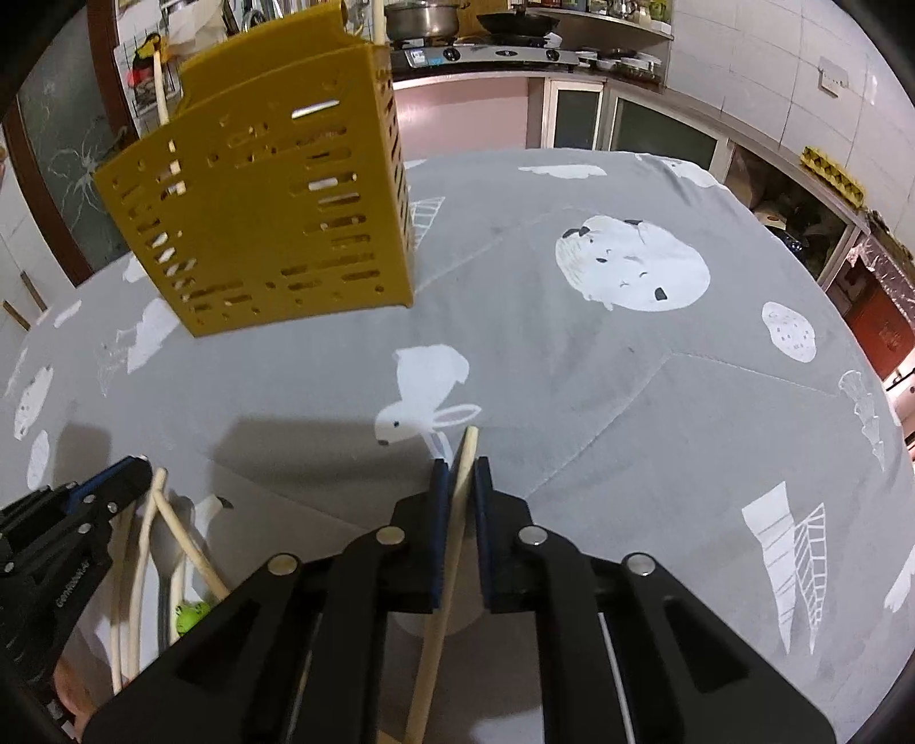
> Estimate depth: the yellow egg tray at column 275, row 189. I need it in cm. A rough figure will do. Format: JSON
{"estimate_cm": 12}
